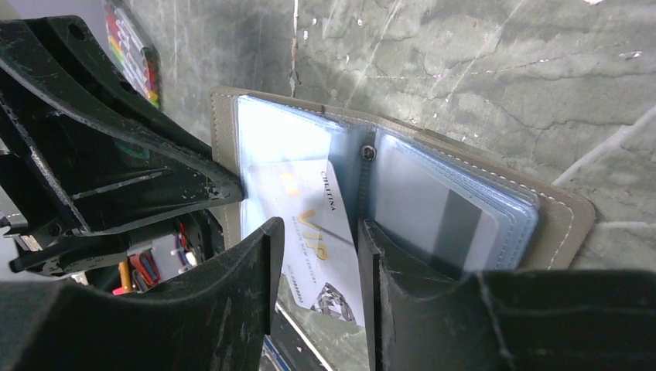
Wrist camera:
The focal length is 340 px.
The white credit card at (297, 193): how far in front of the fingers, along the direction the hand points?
approximately 0.013m
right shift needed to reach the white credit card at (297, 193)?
no
